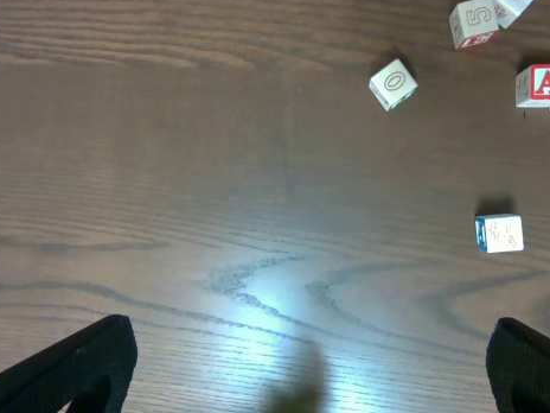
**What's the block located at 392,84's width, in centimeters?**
Around 3.5 cm across.

